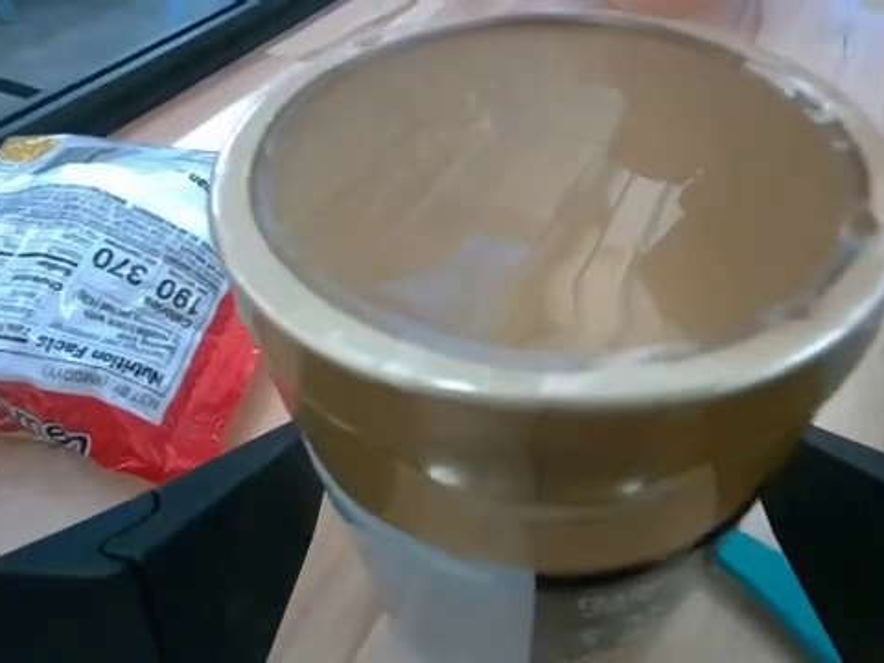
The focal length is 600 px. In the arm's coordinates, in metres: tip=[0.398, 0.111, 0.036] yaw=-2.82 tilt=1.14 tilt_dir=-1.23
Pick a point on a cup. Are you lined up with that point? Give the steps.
Cup: pixel (564, 314)
Going straight down, the gripper lands at: (542, 549)
Error right in the image ≈ 0.003 m
Error up in the image ≈ 0.011 m
Image right, in the arm's axes = (cos(yaw), sin(yaw)) = (cos(-2.82), sin(-2.82)) = (-0.949, -0.316)
Image up, in the arm's axes = (-sin(yaw), cos(yaw)) = (0.316, -0.949)
Move = error right × image right + error up × image up = 0.003 × (-0.949, -0.316) + 0.011 × (0.316, -0.949) = (0.001, -0.011) m
New position = tip + move = (0.398, 0.111) + (0.001, -0.011) = (0.399, 0.100) m
Distance to move = √(0.001² + (-0.011)²) = 0.011 m
Lined up (within 0.02 m)? 0.011 < 0.02, so yes
